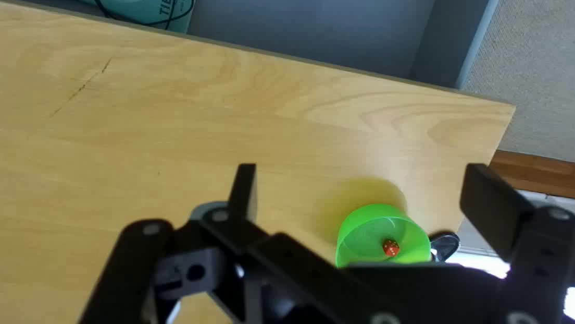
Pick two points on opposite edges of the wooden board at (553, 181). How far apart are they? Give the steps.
Actual span ~ 13.7 cm
Endpoints: (551, 195), (557, 160)
Span in the image = sqrt((557 - 551)**2 + (195 - 160)**2) = 36 px
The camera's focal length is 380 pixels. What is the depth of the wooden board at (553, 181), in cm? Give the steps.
Depth = focal length * actual span / span in the image = 380 * 13.7 / 36 = 144.6 cm
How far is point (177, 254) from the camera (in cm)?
10.8
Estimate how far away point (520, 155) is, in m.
1.393
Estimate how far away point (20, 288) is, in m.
0.539
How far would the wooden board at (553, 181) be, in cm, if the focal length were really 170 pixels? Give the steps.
Depth = focal length * actual span / span in the image = 170 * 13.7 / 36 = 64.7 cm
